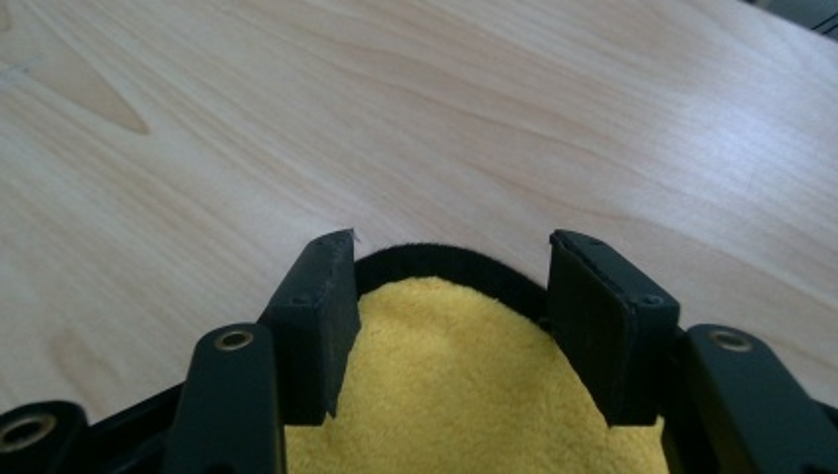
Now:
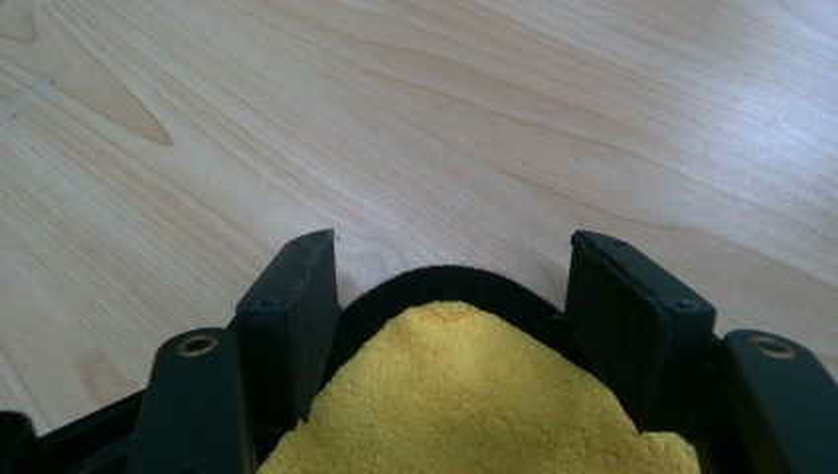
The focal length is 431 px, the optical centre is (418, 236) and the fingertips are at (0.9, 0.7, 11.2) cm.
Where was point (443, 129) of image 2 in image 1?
[413, 125]
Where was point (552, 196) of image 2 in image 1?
[514, 188]
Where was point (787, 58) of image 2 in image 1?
[724, 71]
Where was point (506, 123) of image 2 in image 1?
[473, 121]
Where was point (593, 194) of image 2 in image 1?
[552, 187]
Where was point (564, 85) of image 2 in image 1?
[526, 88]
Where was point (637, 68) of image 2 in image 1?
[593, 75]
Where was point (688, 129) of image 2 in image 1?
[639, 130]
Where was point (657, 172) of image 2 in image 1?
[609, 168]
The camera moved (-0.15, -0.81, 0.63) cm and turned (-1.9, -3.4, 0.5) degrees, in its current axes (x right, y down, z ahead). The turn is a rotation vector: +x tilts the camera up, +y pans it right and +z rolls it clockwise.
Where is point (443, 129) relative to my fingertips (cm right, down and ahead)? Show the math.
Same point in image 1: (413, 125)
Lens distortion: small
Corrected for the turn = (413, 125) rotated by (1.9, 3.4, -0.5) degrees = (438, 109)
Shift in y = 109 - 129 = -20 px
Pixels from centre = 109 - 236 = -127 px
Depth = (focal length × move down - pixels from centre × move ahead) / shift = (431 × (-0.81) - (-127) × 0.63) / (-20) = (-349.11 - (-80.01)) / (-20) = -269.1 / (-20) = 13.5 cm
Right of the camera = (x - centre x) × depth / focal length = (443 - 418) × 13.5 / 431 = 0.8 cm
Down from the camera = (y - centre y) × depth / focal length = (129 - 236) × 13.5 / 431 = -3.4 cm
Offset = (right, down, depth) - fingertips = (0.8, -3.4, 13.5) - (0.9, 0.7, 11.2) = (-0.1, -4.1, 2.3) cm
Between the fingers? no
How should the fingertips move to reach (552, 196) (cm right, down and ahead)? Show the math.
Same point in image 1: (514, 188)
Lens distortion: small
Corrected for the turn = (514, 188) rotated by (1.9, 3.4, -0.5) degrees = (541, 172)
Shift in y = 172 - 196 = -24 px
Pixels from centre = 172 - 236 = -64 px
Depth = (focal length × move down - pixels from centre × move ahead) / shift = (431 × (-0.81) - (-64) × 0.63) / (-24) = (-349.11 - (-40.32)) / (-24) = -308.79 / (-24) = 12.9 cm
Right of the camera = (x - centre x) × depth / focal length = (552 - 418) × 12.9 / 431 = 4.0 cm
Down from the camera = (y - centre y) × depth / focal length = (196 - 236) × 12.9 / 431 = -1.2 cm
Offset = (right, down, depth) - fingertips = (4.0, -1.2, 12.9) - (0.9, 0.7, 11.2) = (3.1, -1.9, 1.7) cm
Between the fingers? no
